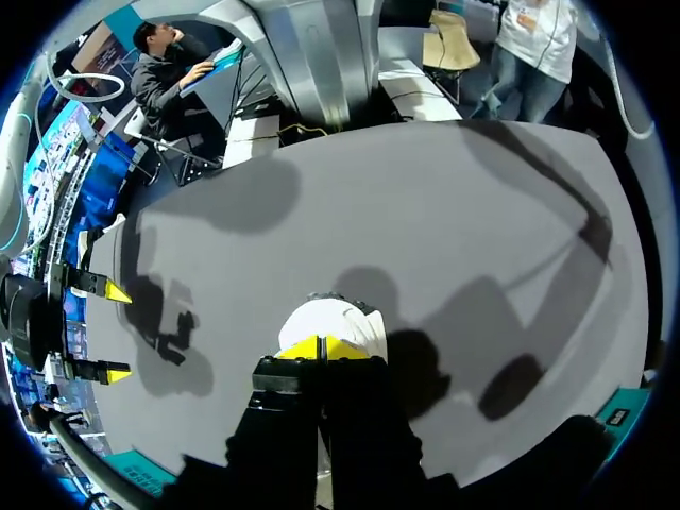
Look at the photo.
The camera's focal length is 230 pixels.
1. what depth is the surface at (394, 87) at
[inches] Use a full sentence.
The distance between the lens and the surface at (394, 87) is 25.0 inches.
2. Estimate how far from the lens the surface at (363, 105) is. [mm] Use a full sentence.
The surface at (363, 105) has a depth from the camera of 586 millimeters.
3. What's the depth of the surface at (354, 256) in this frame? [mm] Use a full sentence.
From the lens, the surface at (354, 256) is about 262 millimeters away.
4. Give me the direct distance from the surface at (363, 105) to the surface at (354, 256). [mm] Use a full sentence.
The surface at (363, 105) and the surface at (354, 256) are 571 millimeters apart.
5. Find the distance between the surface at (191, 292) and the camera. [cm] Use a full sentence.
The distance from the camera to the surface at (191, 292) is 29.2 centimeters.
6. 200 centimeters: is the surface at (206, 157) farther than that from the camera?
no
